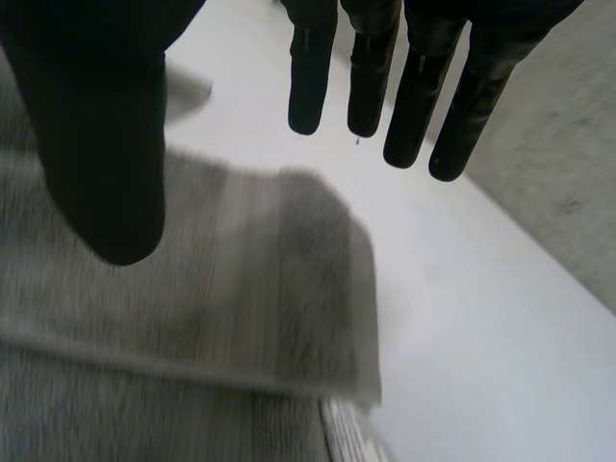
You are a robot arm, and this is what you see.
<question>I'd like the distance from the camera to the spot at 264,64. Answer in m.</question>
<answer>Close to 0.542 m.</answer>
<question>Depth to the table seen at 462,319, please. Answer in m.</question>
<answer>0.346 m.</answer>
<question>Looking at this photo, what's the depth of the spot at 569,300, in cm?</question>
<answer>Close to 49.3 cm.</answer>
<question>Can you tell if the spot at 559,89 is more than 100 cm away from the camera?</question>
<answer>nope</answer>
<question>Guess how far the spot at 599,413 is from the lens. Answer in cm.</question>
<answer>35.7 cm from the camera.</answer>
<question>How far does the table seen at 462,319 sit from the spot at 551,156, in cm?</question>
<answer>It comes to 37.6 cm.</answer>
